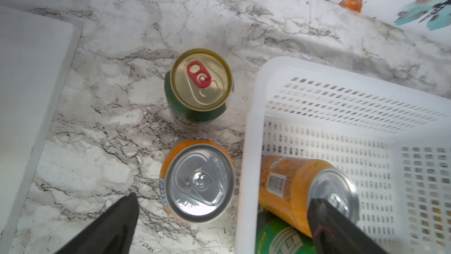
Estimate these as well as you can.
Prompt: How far must the end effector travel sideways and vertically to aim directly at the bright green can near (283, 245), in cm?
Response: right: 5.7 centimetres; down: 10.4 centimetres

Prompt: Which is nearer to the fingers' tips: the basket near (398, 136) or the orange can near (295, 180)?
Response: the orange can

Prompt: My camera shows the gold-topped dark green can near (198, 78); should I move up or down in this frame to point straight at it?
Response: up

Prompt: Determine the left-right offset of the gold-topped dark green can near (198, 78) from the fingertips. (in cm)
Response: left: 2.0 centimetres

Prompt: Along the gripper's pointing direction, how far is the fingertip plane from the bright green can near (283, 245), in cm?
Response: 3.6 centimetres

Prompt: what depth is the gold-topped dark green can near (198, 78) at
(in cm)
Response: 15.8 centimetres

